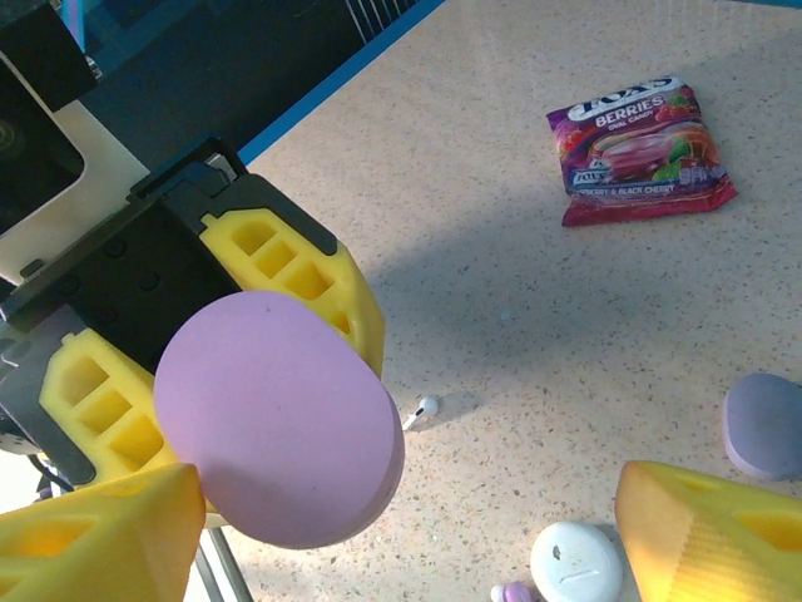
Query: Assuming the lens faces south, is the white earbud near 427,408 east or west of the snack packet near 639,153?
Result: East
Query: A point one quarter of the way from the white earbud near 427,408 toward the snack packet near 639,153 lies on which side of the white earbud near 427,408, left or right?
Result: Right
